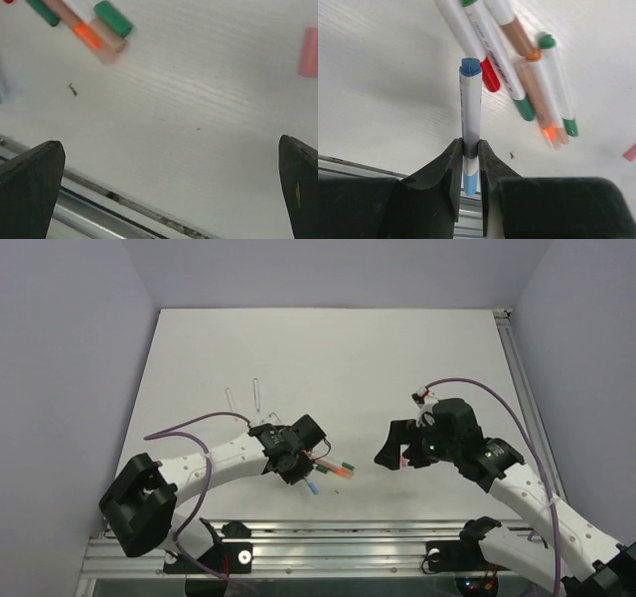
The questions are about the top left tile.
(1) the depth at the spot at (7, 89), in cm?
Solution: About 35.2 cm
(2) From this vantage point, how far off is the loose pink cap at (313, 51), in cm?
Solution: About 22.0 cm
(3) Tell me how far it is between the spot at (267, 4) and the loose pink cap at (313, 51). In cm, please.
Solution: About 4.2 cm
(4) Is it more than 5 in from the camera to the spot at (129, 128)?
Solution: Yes
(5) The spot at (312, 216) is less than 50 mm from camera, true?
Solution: No
